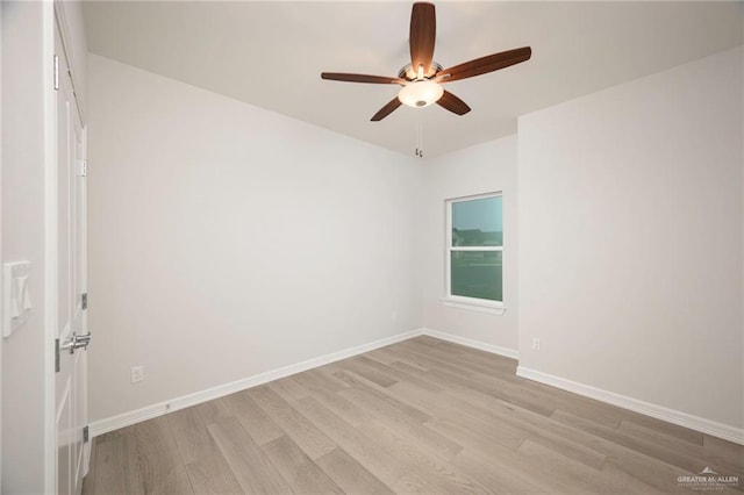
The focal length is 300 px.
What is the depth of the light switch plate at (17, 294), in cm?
66.1
